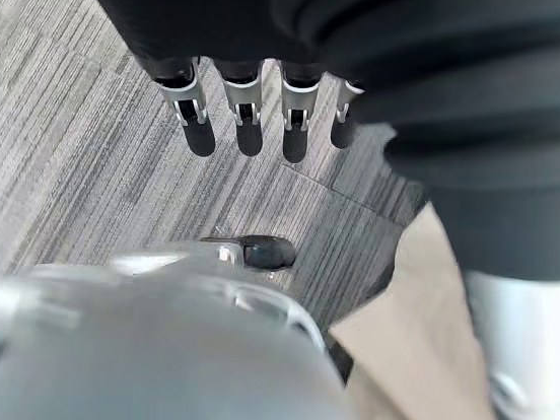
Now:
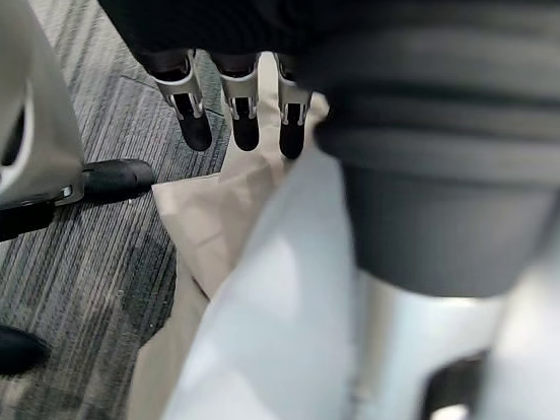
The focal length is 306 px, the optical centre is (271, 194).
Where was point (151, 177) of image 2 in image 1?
[293, 255]
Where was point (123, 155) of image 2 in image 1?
[272, 233]
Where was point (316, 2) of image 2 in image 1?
on the gripper
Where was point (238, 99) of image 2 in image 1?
on the gripper
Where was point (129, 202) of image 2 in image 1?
[272, 275]
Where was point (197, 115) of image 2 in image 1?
on the gripper
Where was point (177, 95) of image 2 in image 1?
on the gripper
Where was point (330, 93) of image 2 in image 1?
on the gripper
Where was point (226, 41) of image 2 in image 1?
on the gripper
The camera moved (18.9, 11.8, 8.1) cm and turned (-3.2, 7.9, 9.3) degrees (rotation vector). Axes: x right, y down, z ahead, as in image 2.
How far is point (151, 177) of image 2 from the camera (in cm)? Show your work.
Same point in image 1: (293, 255)
Lens distortion: small
With the camera's turn undone = (293, 255) rotated by (3.2, -7.9, -9.3) degrees = (259, 236)
Disparity in x = 259 - 151 = 108 px
Pixels from centre = 259 - 271 = -12 px
Depth = (focal length * move right - pixels from centre * move ahead) / disparity = (306 * 18.9 - (-12) * 8.1) / 108 = (5783.4 - (-97.2)) / 108 = 5880.6 / 108 = 54.5 cm
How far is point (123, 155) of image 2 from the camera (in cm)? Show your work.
Same point in image 1: (272, 233)
Lens distortion: small
With the camera's turn undone = (272, 233) rotated by (3.2, -7.9, -9.3) degrees = (235, 219)
Disparity in x = 235 - 123 = 112 px
Pixels from centre = 235 - 271 = -36 px
Depth = (focal length * move right - pixels from centre * move ahead) / disparity = (306 * 18.9 - (-36) * 8.1) / 112 = (5783.4 - (-291.6)) / 112 = 6075 / 112 = 54.2 cm
